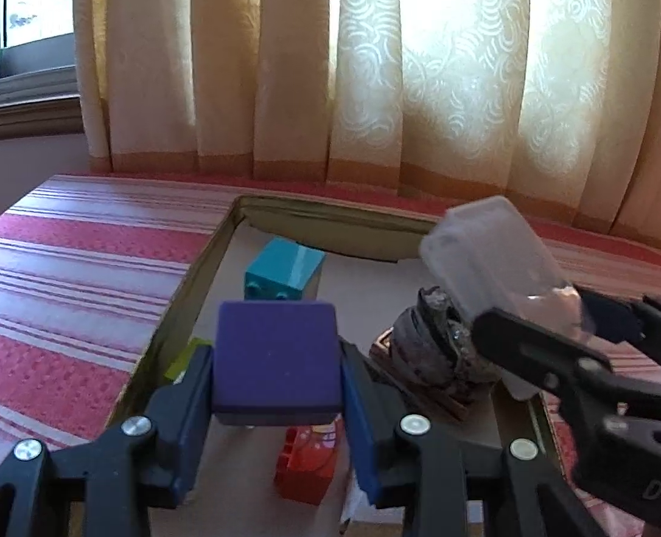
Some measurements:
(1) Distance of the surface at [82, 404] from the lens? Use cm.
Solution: Close to 16.4 centimetres.
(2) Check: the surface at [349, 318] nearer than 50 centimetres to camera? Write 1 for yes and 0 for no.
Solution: 1
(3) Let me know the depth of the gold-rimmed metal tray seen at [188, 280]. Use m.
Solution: 0.197 metres from the camera.
